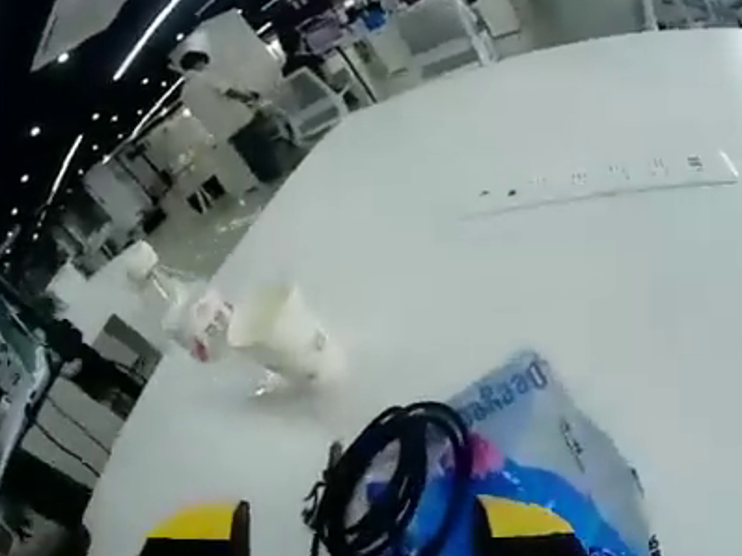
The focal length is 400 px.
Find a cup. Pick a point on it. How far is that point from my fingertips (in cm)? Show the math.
Where the fingertips would meet: at (390, 497), depth ≈ 12.8 cm
Cup: at (273, 329), depth ≈ 27.6 cm
Ahead = object depth − fingertip depth = 27.6 − 12.8 = 14.8 cm
Right of the fingertips ≈ -7.2 cm
Down from the fingertips ≈ -6.0 cm
Total distance = √(ahead² + right² + down²) = √(14.8² + (-7.2)² + (-6.0)²) = 17.5 cm
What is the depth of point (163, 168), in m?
4.735
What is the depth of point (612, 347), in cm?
20.6
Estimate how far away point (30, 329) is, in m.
0.568
